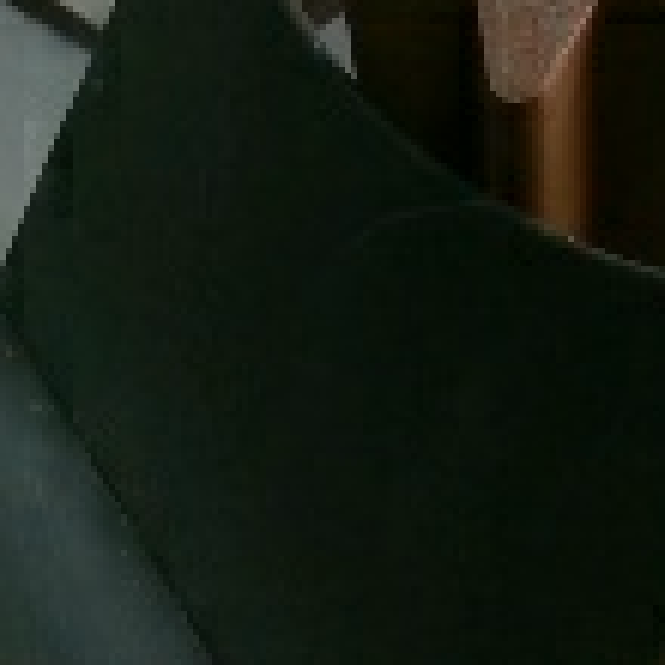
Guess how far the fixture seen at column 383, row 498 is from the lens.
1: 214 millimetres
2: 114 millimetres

2

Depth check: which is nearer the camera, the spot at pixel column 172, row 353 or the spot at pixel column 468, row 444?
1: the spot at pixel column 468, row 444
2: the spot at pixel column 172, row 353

1

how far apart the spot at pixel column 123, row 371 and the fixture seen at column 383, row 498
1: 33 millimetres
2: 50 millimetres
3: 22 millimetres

2

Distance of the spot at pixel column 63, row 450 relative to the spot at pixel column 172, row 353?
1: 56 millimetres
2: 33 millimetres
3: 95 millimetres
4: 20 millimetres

4

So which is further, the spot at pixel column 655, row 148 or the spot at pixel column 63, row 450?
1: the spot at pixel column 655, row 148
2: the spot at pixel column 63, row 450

2

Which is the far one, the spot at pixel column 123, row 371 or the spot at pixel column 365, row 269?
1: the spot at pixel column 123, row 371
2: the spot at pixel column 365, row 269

1

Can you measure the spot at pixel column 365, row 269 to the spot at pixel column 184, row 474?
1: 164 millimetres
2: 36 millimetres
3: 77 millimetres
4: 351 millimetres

2

